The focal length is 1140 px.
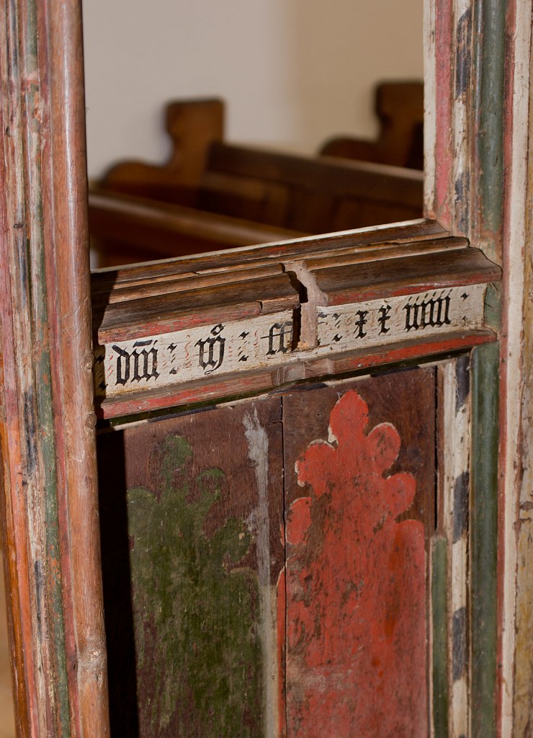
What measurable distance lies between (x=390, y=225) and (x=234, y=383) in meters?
0.33

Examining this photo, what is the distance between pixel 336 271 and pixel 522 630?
0.61 metres

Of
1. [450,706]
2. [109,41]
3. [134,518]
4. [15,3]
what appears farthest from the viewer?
[109,41]

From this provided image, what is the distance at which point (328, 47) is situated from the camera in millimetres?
3416

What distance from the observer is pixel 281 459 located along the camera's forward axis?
141 cm

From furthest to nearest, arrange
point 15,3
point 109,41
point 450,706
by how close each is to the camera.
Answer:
1. point 109,41
2. point 450,706
3. point 15,3

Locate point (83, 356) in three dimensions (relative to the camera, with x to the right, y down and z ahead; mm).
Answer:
(-188, -13, 1175)

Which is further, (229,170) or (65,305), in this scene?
(229,170)

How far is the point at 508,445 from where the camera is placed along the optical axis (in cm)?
154

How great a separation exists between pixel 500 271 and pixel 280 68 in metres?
2.04

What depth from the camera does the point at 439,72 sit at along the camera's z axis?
1439 mm

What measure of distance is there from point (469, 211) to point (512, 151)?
0.09 meters

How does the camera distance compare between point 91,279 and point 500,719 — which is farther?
point 500,719

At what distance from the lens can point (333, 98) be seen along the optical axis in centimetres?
347

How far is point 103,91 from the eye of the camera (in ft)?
10.3

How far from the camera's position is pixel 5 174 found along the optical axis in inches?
44.6

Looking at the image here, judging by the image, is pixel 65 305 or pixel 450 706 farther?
pixel 450 706

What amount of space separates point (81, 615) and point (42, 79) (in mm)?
564

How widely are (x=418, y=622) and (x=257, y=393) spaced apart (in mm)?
452

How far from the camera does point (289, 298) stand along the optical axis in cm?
132

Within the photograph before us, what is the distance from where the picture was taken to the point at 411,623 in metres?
1.58

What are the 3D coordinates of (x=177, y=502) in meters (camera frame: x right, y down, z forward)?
(-0.11, 0.16, 1.35)

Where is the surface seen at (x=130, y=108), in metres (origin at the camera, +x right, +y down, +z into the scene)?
(-0.38, -0.73, 3.21)
